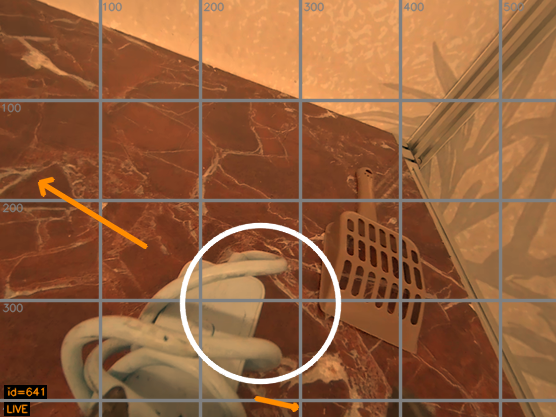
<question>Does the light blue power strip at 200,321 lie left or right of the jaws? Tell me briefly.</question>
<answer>My answer: left.</answer>
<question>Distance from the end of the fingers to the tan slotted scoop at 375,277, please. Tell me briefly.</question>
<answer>Estimated at 18.2 centimetres.</answer>
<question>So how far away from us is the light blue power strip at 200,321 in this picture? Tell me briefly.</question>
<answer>Its depth is about 14.4 centimetres.</answer>
